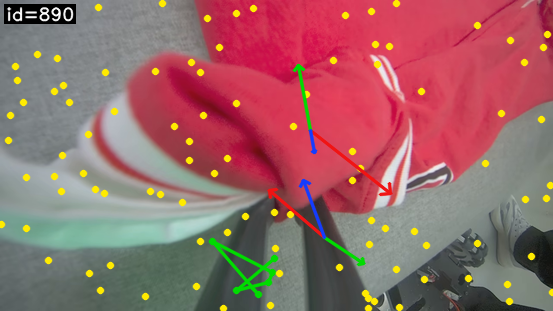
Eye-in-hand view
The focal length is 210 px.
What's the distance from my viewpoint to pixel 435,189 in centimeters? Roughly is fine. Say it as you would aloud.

Fourteen centimetres.

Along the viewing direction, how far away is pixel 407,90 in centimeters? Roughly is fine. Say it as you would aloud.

Eleven centimetres.

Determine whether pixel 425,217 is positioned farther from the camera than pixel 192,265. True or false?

True.

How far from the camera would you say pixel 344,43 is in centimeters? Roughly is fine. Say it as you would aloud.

Eleven centimetres.

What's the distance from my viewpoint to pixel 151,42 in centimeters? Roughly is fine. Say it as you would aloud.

Eight centimetres.

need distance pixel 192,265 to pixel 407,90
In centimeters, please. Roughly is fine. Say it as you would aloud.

Fourteen centimetres.

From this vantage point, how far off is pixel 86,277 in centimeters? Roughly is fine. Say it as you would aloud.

Eight centimetres.

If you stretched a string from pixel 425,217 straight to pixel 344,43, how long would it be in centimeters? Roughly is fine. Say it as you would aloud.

Thirteen centimetres.

